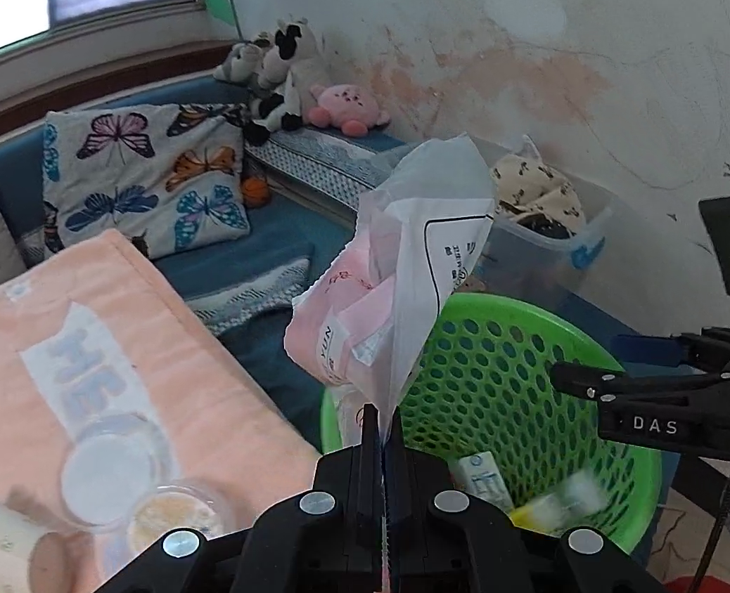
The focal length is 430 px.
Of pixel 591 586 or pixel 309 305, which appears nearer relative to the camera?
pixel 591 586

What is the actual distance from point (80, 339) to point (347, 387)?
338 millimetres

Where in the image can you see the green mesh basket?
[517, 324]

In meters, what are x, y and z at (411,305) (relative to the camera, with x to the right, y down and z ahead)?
(0.012, 0.002, 0.114)

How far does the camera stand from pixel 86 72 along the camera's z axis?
1247 mm

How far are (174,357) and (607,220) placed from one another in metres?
0.711

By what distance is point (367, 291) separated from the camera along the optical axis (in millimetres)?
127

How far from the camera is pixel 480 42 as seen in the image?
0.824 metres

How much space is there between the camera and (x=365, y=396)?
120mm

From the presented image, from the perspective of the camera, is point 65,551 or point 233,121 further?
point 233,121

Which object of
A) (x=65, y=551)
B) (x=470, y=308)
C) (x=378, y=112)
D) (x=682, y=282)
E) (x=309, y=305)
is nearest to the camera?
(x=309, y=305)

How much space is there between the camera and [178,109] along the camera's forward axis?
1.048m

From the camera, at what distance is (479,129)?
0.936 meters

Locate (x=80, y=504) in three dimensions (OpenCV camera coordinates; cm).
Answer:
(-19.3, 13.8, 22.0)

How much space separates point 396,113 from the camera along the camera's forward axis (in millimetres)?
1099

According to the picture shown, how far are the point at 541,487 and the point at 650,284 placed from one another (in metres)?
0.585

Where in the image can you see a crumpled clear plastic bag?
(411, 268)

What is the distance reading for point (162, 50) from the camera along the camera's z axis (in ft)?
4.743

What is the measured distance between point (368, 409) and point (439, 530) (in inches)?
1.80
